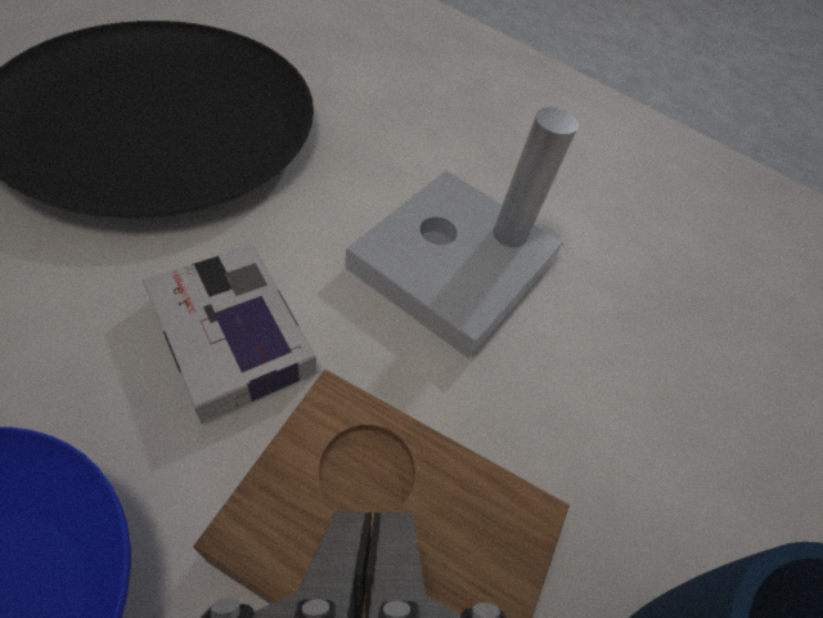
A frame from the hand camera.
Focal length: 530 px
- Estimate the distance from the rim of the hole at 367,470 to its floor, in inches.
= 0.2
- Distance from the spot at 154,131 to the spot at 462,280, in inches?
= 7.6
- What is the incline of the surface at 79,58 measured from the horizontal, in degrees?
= 27
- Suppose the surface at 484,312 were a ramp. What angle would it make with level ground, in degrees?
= 0
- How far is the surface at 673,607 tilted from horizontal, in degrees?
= 86
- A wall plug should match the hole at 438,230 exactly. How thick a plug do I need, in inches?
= 0.8
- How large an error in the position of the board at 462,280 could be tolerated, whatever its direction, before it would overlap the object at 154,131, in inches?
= 2.3
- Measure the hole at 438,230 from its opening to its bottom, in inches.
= 0.4
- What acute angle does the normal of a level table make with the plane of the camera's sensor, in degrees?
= 54
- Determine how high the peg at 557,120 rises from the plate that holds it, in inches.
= 2.7
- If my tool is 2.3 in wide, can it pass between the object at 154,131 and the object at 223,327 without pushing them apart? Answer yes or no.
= No.
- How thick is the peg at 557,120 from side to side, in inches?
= 0.7
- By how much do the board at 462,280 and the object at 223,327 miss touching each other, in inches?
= 1.5
